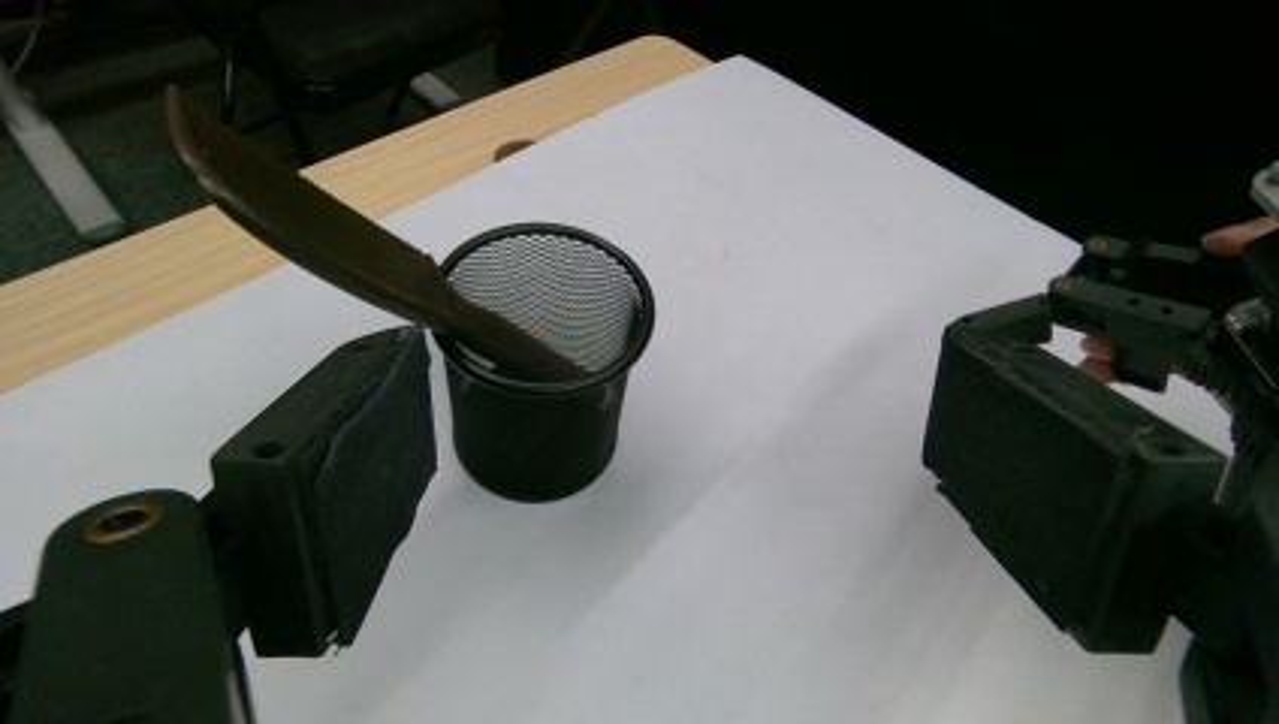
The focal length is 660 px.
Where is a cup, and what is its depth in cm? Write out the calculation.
Pixel: (538, 273)
Endpoints: (544, 224), (544, 499)
Apparent span = 499 - 224 = 275 px
Actual span: about 12.6 cm
Depth = focal length * actual span / apparent span = 660 * 12.6 / 275 = 30.2 cm
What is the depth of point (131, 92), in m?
1.451
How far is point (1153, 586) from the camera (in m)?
0.071
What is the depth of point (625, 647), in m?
0.280
